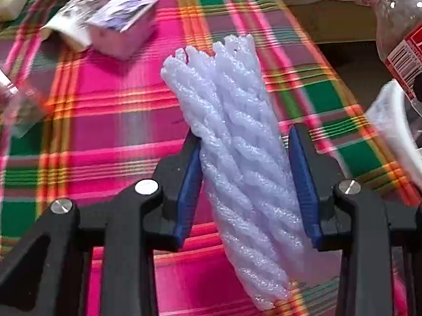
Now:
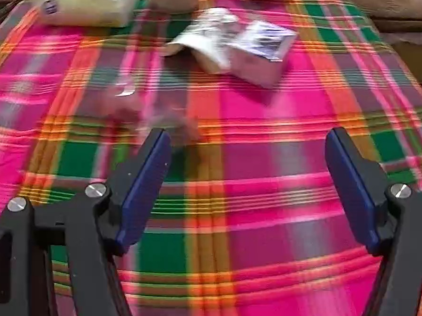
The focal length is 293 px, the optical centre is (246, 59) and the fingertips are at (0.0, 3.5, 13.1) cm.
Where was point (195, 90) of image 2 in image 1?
[62, 69]
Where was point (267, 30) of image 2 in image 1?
[128, 1]
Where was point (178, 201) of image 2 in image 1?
[32, 172]
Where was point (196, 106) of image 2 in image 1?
[59, 84]
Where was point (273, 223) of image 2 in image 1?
[110, 194]
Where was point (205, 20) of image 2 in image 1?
[73, 1]
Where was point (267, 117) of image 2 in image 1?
[120, 88]
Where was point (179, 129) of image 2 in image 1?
[34, 108]
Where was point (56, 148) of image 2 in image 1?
out of view
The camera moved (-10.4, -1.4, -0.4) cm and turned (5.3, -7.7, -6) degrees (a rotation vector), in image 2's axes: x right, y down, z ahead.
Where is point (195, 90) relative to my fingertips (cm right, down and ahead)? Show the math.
In image 1: (62, 69)
Lens distortion: too large to triangulate
Estimated depth ≈ 27.7 cm
Right of the camera = (x − centre x) × depth ÷ focal length = (195 − 246) × 27.7 ÷ 293 = -4.8 cm
Down from the camera = (y − centre y) × depth ÷ focal length = (90 − 59) × 27.7 ÷ 293 = 2.9 cm
From the fingertips = (right, down, depth) − fingertips = (-4.8, 2.9, 27.7) − (0.0, 3.5, 13.1) = (-4.8, -0.6, 14.6) cm
Between the fingers? no
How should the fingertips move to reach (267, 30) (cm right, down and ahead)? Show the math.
In image 1: (128, 1)
Lens distortion: too large to triangulate
Estimated depth ≈ 31.7 cm
Right of the camera = (x − centre x) × depth ÷ focal length = (267 − 246) × 31.7 ÷ 293 = 2.3 cm
Down from the camera = (y − centre y) × depth ÷ focal length = (30 − 59) × 31.7 ÷ 293 = -3.1 cm
From the fingertips = (right, down, depth) − fingertips = (2.3, -3.1, 31.7) − (0.0, 3.5, 13.1) = (2.3, -6.6, 18.6) cm
Between the fingers? no
